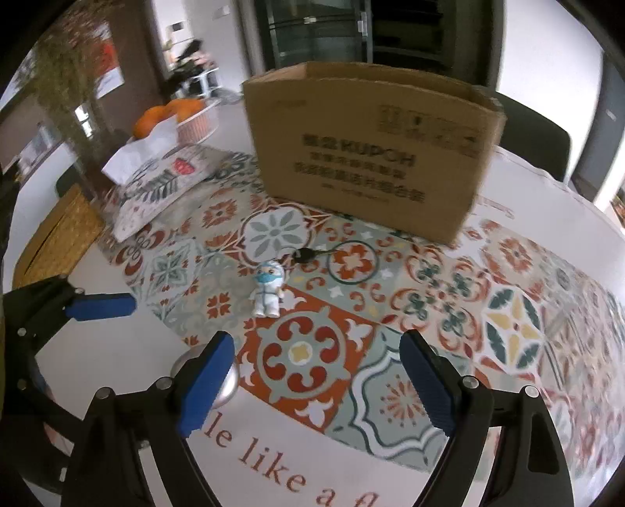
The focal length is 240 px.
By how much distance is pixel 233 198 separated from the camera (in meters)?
0.310

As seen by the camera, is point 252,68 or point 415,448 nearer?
point 415,448

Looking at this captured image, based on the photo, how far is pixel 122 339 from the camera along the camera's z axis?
0.654 ft

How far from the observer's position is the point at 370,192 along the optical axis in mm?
223

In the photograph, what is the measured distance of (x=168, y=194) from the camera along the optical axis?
0.974 ft

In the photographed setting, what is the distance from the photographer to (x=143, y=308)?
22.1 centimetres

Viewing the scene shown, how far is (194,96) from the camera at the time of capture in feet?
4.436

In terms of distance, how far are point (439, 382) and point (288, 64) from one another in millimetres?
1875

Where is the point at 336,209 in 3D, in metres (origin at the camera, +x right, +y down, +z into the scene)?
(0.023, -0.067, 0.264)

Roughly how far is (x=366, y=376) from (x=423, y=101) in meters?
0.211

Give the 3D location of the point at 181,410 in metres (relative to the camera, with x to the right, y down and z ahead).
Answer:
(-0.045, 0.047, 0.061)

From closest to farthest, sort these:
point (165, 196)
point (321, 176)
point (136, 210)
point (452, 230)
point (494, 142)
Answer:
1. point (494, 142)
2. point (452, 230)
3. point (321, 176)
4. point (136, 210)
5. point (165, 196)

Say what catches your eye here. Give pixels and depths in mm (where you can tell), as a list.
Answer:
- egg [228,384]
- woven mat [54,234]
- dark chair [539,137]
- open cardboard box [371,156]: 190 mm
- blue mask [266,277]: 199 mm
- patterned tissue pouch [156,187]: 283 mm

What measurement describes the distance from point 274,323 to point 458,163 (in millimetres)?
204

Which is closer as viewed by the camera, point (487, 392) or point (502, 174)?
point (487, 392)

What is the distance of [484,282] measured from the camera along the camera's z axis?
20.4 centimetres

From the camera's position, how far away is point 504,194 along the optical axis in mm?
282

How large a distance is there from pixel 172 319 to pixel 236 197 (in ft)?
0.602
